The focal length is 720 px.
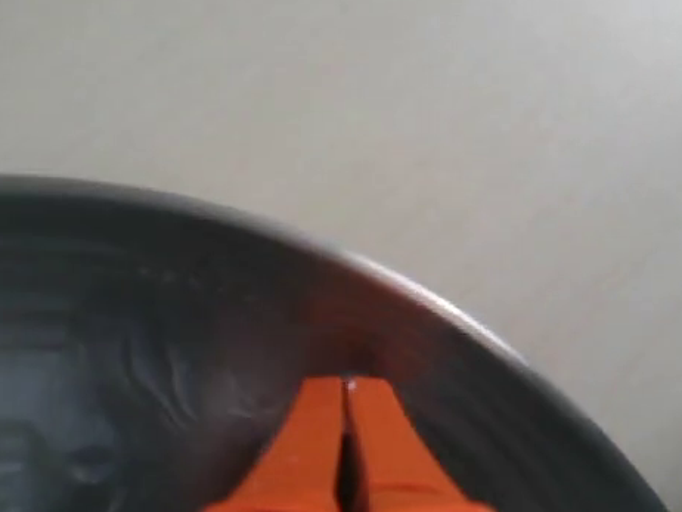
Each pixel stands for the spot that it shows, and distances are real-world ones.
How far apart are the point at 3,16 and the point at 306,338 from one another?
0.077 meters

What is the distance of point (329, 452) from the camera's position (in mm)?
92

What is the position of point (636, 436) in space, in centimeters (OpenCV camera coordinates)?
(5.9, 3.6, 14.5)

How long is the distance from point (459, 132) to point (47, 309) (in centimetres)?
8.4

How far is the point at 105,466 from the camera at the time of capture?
12.0 centimetres

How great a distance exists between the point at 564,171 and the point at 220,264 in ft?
0.243

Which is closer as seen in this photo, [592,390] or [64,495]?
[64,495]

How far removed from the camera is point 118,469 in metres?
0.121

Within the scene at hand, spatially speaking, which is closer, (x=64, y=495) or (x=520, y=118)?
(x=64, y=495)

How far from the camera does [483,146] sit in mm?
147

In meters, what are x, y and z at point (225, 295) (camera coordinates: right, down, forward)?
(-0.020, 0.007, 0.126)

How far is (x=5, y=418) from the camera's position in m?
0.118

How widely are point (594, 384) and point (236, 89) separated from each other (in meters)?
0.090

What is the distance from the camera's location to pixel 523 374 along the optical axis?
0.444 ft

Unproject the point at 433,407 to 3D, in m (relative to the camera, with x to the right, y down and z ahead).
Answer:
(0.017, 0.028, 0.133)

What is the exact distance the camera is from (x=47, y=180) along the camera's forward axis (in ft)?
0.384

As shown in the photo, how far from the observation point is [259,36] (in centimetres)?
13.9

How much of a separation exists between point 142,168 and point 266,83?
0.029 m

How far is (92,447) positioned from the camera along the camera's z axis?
120 millimetres

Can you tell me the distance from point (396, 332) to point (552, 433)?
0.113ft
